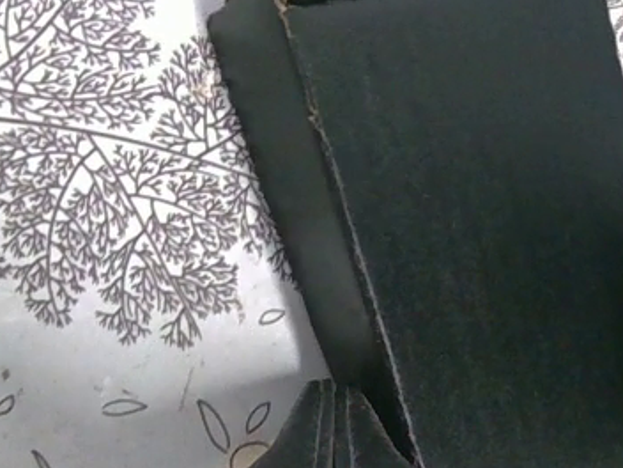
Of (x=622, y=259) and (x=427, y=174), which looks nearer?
(x=427, y=174)

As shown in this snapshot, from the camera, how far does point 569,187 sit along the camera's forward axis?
0.153 m

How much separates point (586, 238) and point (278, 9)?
7.7 centimetres

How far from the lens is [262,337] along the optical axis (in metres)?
0.146

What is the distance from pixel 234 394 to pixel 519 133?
0.242ft

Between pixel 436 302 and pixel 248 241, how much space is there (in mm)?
38

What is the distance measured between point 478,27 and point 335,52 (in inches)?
1.28

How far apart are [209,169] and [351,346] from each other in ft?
0.138

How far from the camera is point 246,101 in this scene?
0.468ft

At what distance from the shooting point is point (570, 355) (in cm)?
14.9

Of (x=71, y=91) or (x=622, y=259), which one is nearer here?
(x=71, y=91)

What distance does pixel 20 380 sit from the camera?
123mm

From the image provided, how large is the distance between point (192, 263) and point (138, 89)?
3.2 centimetres

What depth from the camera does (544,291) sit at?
0.147 metres

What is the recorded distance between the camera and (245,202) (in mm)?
147

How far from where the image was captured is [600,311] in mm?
154

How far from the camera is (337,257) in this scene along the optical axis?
0.134 m

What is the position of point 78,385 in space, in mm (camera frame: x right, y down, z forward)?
(-39, 26, 128)

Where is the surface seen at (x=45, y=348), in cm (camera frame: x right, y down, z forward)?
(-4.4, 1.9, 12.6)

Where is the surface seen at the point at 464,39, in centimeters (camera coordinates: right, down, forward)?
(2.8, -3.5, 14.3)
